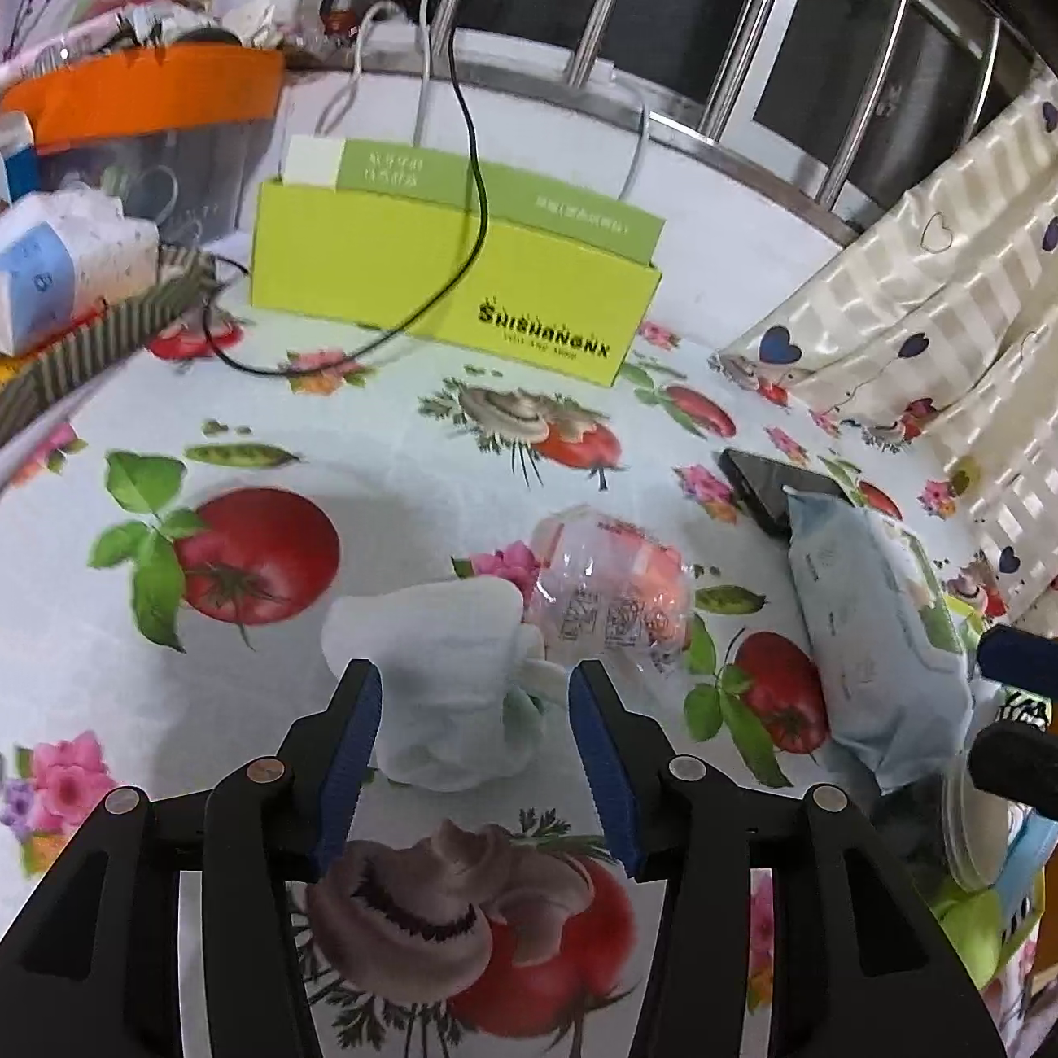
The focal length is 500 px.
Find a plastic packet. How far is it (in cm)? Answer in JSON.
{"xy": [609, 590], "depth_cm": 18.1}
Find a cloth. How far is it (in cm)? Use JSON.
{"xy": [448, 692], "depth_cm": 12.3}
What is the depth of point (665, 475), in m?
0.283
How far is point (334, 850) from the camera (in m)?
0.070
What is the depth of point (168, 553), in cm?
16.8
